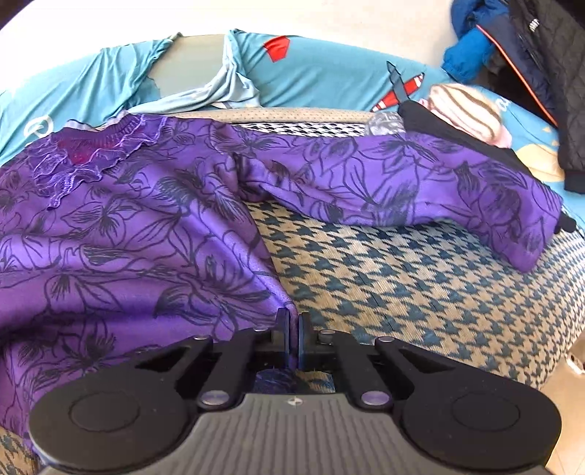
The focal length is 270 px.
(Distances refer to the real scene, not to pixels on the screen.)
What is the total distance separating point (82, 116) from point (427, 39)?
857mm

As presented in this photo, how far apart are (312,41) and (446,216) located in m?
0.462

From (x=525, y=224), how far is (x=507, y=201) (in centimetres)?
3.7

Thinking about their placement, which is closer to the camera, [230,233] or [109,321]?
[109,321]

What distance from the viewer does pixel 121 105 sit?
0.348m

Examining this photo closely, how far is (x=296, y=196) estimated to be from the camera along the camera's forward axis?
0.250 metres

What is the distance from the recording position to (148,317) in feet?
0.477

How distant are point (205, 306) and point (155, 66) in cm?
44.3

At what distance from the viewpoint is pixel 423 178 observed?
224mm

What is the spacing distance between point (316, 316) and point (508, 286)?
20.6cm

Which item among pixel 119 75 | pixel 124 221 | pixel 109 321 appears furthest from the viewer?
pixel 119 75

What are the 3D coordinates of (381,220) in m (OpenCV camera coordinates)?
(0.079, -0.030, 0.236)

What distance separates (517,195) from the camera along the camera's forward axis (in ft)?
0.685

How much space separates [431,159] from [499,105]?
0.525 m

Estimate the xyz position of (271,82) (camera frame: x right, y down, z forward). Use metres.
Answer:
(-0.041, -0.318, 0.433)

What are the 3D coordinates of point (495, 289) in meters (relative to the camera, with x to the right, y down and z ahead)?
(0.194, 0.035, 0.209)

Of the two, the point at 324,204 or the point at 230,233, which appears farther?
the point at 324,204

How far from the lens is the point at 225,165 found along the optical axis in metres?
0.250

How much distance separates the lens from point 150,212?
0.214m

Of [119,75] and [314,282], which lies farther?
[119,75]

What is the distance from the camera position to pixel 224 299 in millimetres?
164

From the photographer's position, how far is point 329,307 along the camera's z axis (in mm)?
185

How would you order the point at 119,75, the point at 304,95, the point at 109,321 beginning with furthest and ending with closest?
the point at 304,95
the point at 119,75
the point at 109,321
